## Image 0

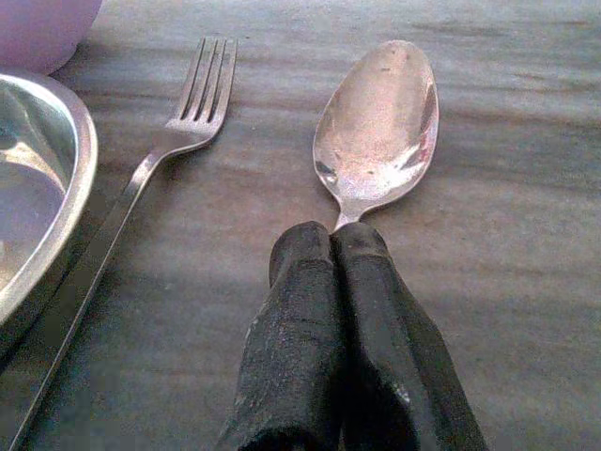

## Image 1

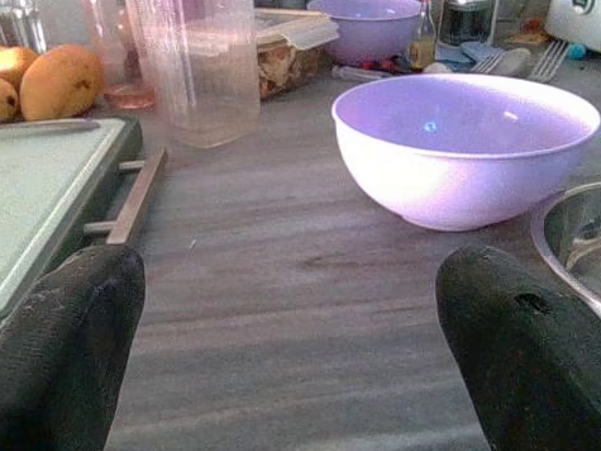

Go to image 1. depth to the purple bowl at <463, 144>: 32.0 cm.
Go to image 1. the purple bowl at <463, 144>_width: 11.4 cm.
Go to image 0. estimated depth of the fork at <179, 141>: 13.2 cm.
